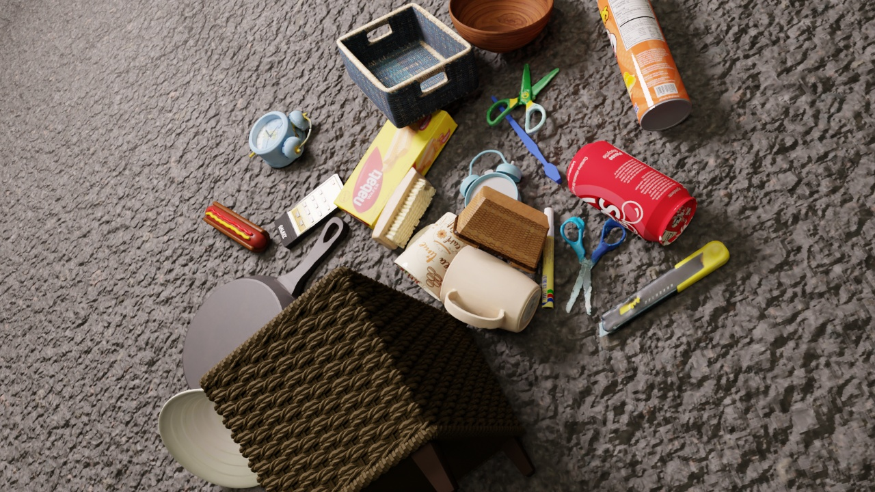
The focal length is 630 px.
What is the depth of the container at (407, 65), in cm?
93.3
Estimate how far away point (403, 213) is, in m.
0.872
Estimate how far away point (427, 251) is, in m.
0.806
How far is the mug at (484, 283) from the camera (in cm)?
76.1
